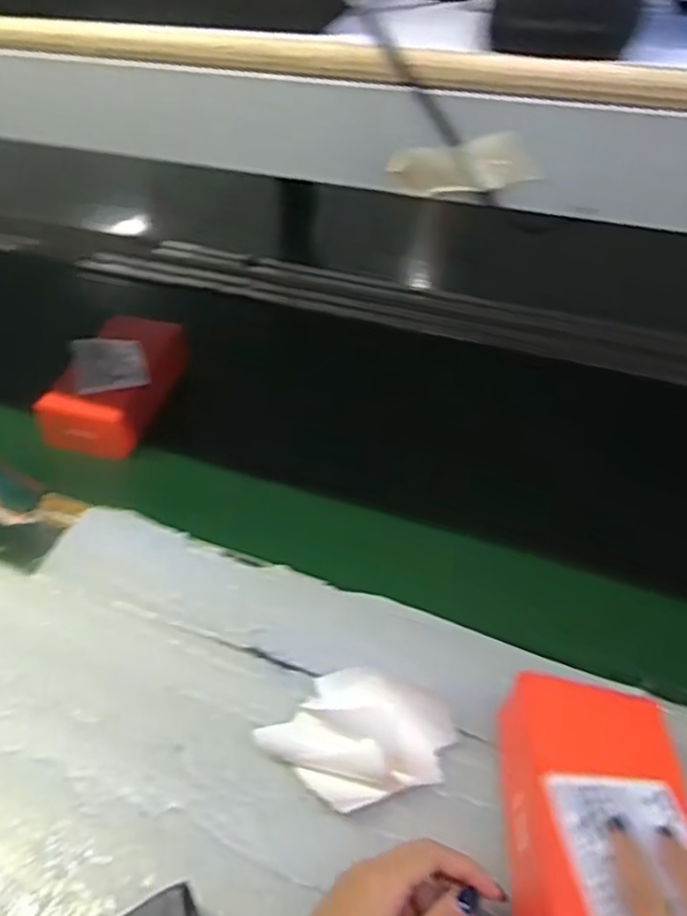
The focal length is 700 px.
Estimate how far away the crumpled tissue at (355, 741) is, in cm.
49.2
